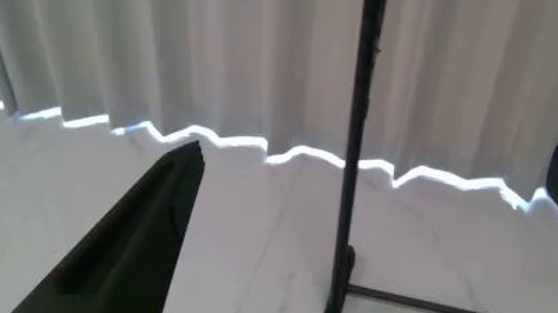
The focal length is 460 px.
[request] Please estimate how far the point at [283, 262] lies from the point at [113, 21]. I need it in m.
[reply] I'd say 0.91 m.
[request] From where this photo was taken, how far away is the point at [91, 36]? I need it in m.
[reply] Roughly 1.50 m from the viewpoint.
[request] depth from camera for the point at [290, 187]
I need it in m.
[reply] The camera is 1.37 m from the point at [290, 187].
[request] what is distance between the point at [302, 63] and the point at [91, 36]
I need it in m.
[reply] My estimate is 0.67 m.
[request] Using depth, how far is the point at [63, 114] from the point at [290, 187]? I need it in m.
[reply] ~0.83 m
[request] Tell me how far into the scene the point at [113, 21] sits, measured from the camera. I need it in m.
[reply] Approximately 1.45 m.
